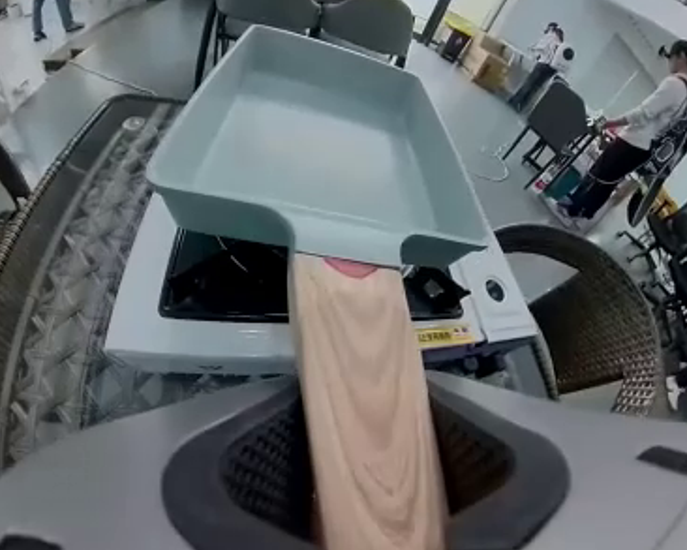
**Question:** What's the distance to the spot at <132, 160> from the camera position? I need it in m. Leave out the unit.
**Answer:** 0.30

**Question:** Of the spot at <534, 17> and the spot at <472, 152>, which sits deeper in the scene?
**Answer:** spot at <534, 17>

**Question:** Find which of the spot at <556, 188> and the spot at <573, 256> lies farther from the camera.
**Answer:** spot at <556, 188>

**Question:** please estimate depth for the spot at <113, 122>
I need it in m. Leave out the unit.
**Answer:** 0.31

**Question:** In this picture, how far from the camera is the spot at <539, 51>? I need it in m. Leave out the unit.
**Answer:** 2.69

